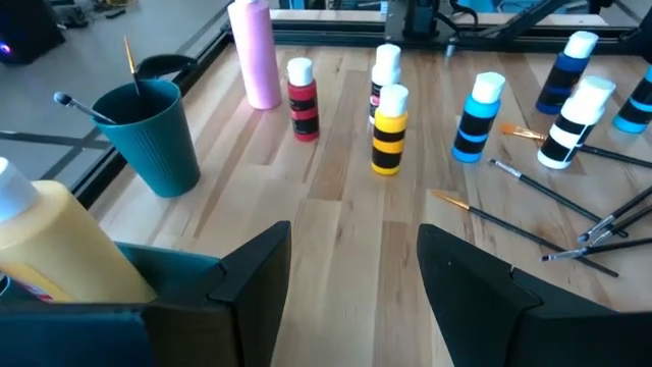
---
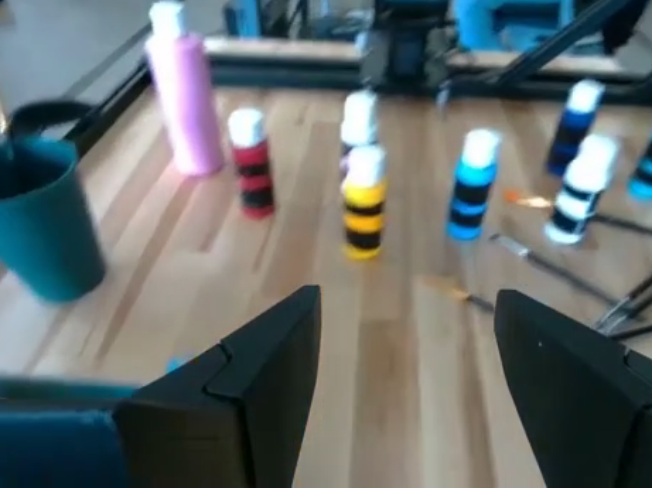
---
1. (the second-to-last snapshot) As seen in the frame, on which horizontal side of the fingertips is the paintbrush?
right
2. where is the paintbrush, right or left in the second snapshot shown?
right
